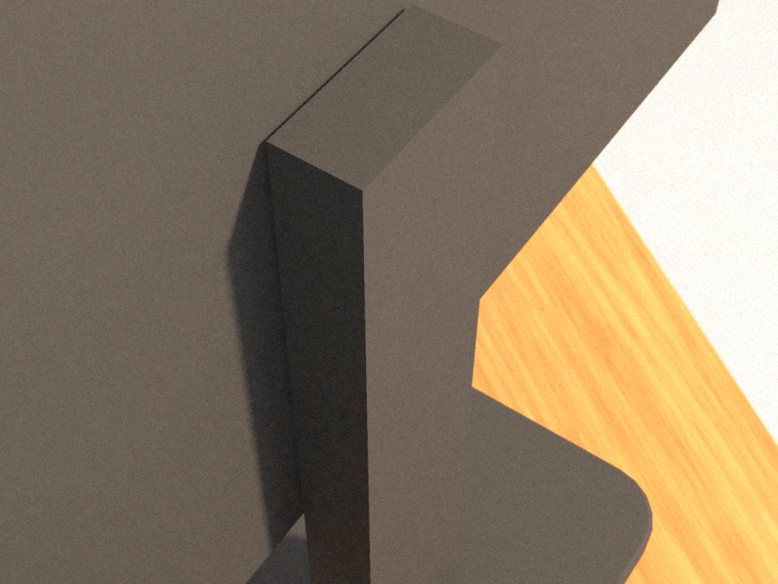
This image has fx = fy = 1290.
**Question:** Can you tell how far the spot at pixel (572, 485) is from the camera?
1. 52.9 centimeters
2. 26.2 centimeters
**Answer:** 1

**Question:** Can you tell how far the spot at pixel (584, 369) is from the camera?
1. 57.7 centimeters
2. 26.8 centimeters
3. 268.6 centimeters
4. 124.5 centimeters
**Answer:** 1

**Question:** Can you tell how far the spot at pixel (61, 306) is from the camera?
1. 11.6 centimeters
2. 5.6 centimeters
3. 23.9 centimeters
4. 49.3 centimeters
**Answer:** 3

**Question:** Can you tell how far the spot at pixel (186, 469) is from the camera?
1. 69.4 centimeters
2. 31.6 centimeters
**Answer:** 2

**Question:** Can you tell how far the spot at pixel (22, 68) is from the camera?
1. 70.1 centimeters
2. 131.0 centimeters
3. 20.0 centimeters
4. 37.5 centimeters
**Answer:** 3

**Question:** Can you tell how far the spot at pixel (576, 189) is from the camera?
1. 35.7 centimeters
2. 211.4 centimeters
3. 116.9 centimeters
4. 64.6 centimeters
**Answer:** 4

**Question:** i need the depth for the spot at pixel (584, 364)
1. 57.9 centimeters
2. 26.5 centimeters
**Answer:** 1

**Question:** Can you measure the spot at pixel (584, 364) to the spot at pixel (576, 189)?
1. 18.3 centimeters
2. 10.8 centimeters
**Answer:** 2

